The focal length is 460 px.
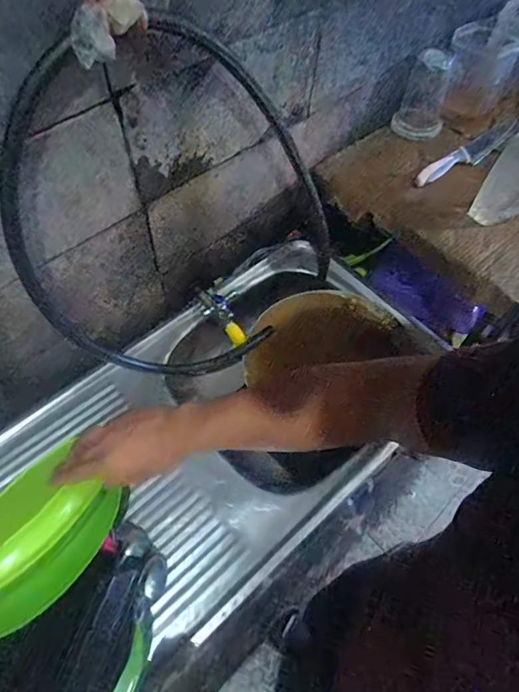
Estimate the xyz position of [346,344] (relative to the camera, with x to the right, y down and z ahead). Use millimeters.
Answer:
(154, -3, 818)

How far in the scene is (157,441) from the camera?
537mm

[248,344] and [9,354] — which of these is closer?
[9,354]

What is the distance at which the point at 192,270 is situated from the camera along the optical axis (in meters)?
0.76

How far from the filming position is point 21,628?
0.50m

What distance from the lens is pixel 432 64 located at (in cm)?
76.4

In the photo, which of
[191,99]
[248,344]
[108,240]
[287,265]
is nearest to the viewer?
[191,99]

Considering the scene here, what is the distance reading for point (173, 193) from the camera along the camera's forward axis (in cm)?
62.0

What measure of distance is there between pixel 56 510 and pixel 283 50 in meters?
0.62

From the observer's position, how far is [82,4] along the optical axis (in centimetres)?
36.5

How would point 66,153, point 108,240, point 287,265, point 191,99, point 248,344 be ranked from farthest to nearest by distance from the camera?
point 287,265
point 248,344
point 108,240
point 191,99
point 66,153

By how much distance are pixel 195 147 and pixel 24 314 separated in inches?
11.84

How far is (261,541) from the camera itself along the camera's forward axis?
636 mm

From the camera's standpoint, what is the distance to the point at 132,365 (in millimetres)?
668

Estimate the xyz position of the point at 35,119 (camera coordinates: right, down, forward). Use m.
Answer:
(-0.207, -0.209, 0.424)

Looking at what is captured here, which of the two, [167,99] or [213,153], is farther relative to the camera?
[213,153]

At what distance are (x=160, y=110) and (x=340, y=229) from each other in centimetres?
39.5

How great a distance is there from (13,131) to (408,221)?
0.58m

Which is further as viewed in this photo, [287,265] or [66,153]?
[287,265]

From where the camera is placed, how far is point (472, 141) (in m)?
0.85

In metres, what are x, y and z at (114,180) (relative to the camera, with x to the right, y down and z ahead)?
(-0.170, -0.194, 0.538)

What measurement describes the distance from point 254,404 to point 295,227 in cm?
40.7

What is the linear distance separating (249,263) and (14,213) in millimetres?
446
